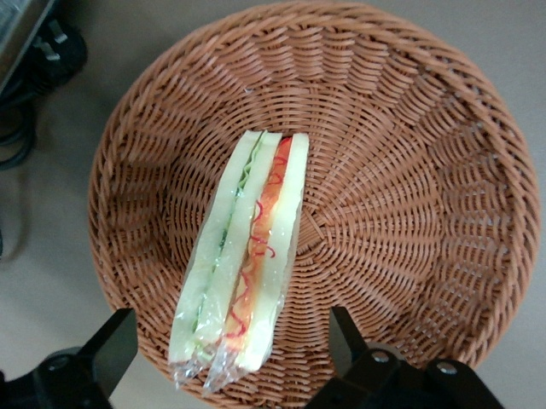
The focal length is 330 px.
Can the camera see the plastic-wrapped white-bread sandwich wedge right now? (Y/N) Y.
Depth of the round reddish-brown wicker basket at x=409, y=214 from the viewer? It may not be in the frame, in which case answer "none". 24.2 centimetres.
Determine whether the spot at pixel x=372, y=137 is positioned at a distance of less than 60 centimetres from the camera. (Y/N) Y.
